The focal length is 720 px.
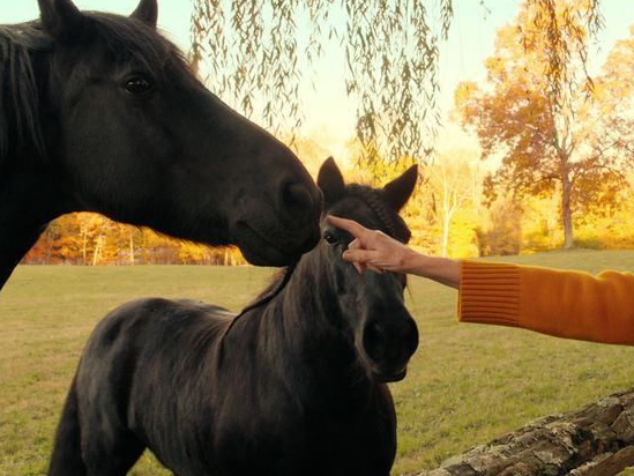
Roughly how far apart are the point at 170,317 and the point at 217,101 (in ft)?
8.98

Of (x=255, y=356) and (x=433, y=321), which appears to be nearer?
(x=255, y=356)

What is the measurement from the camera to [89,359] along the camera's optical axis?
4994 millimetres

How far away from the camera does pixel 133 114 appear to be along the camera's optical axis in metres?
2.16

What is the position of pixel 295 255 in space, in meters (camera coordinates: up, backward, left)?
(-0.05, -2.15, 0.06)

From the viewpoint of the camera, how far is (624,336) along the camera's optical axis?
2069 millimetres

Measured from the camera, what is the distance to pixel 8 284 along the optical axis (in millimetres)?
26441

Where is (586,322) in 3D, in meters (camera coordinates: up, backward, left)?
(-0.25, -2.06, -0.80)

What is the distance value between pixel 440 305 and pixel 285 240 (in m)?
17.8

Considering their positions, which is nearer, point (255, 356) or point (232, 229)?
point (232, 229)

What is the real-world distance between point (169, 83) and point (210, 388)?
2.02m

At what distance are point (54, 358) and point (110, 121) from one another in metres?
12.7

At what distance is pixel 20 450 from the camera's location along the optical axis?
328 inches

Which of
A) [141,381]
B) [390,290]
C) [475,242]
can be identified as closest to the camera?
[390,290]

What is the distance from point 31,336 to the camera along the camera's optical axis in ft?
54.6

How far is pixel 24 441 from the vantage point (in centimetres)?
861

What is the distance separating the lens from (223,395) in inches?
145

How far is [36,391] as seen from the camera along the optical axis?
11.4 metres

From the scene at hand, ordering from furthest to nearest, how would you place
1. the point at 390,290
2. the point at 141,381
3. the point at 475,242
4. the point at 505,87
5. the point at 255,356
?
the point at 475,242
the point at 505,87
the point at 141,381
the point at 255,356
the point at 390,290

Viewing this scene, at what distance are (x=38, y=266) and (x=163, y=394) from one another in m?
30.6

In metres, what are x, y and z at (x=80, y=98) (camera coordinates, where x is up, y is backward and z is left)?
(0.40, -2.17, 0.67)

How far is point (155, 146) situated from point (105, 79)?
0.76 ft

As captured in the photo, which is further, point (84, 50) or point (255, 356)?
point (255, 356)
